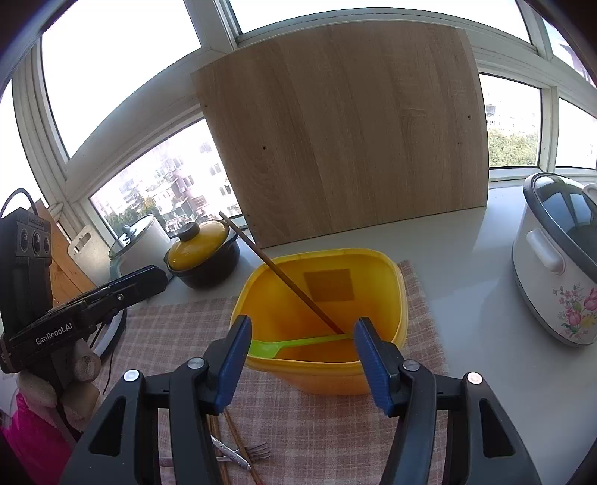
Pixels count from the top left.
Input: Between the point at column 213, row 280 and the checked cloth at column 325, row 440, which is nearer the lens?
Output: checked cloth at column 325, row 440
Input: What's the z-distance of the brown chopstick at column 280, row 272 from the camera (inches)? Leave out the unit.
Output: 9.0
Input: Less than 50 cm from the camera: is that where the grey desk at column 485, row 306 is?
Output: yes
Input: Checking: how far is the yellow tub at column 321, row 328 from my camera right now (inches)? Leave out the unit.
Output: 11.5
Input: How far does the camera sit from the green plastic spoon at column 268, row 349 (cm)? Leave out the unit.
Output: 20.6
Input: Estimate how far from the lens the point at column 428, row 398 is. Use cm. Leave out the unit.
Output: 5.5
